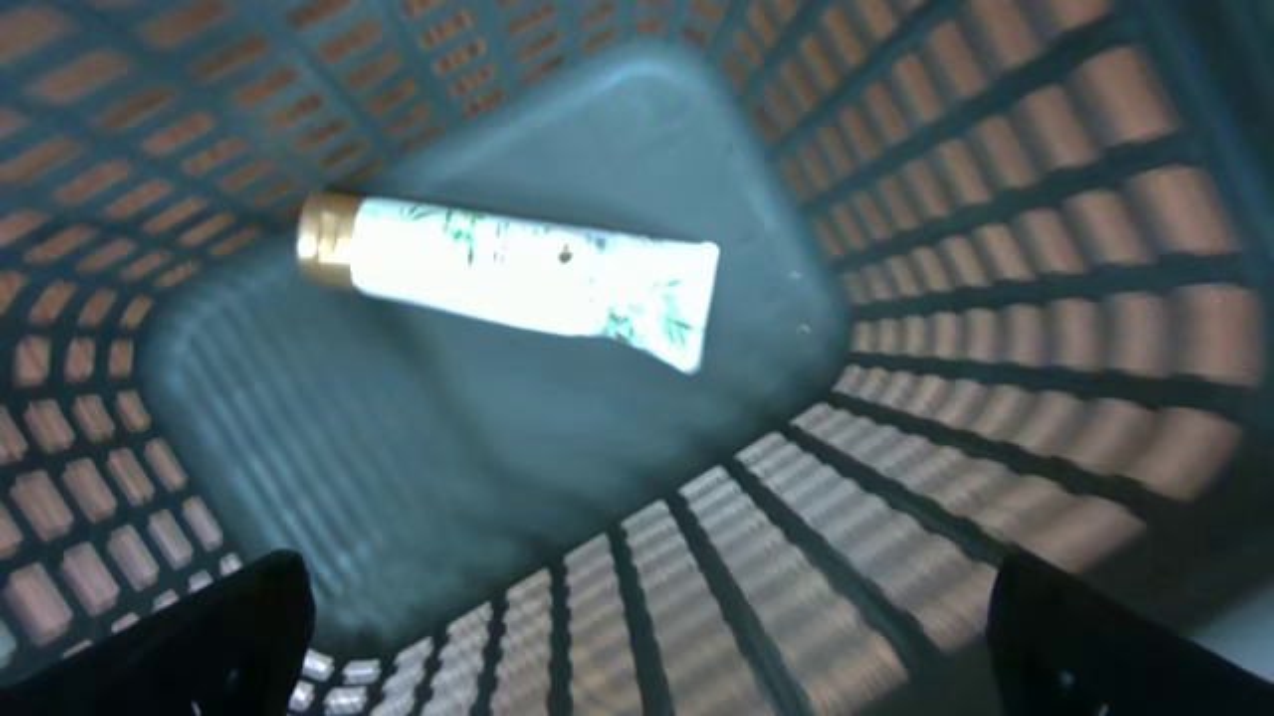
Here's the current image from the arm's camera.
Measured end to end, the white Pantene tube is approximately 8.2 inches.
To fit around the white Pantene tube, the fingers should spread 2.1 inches.
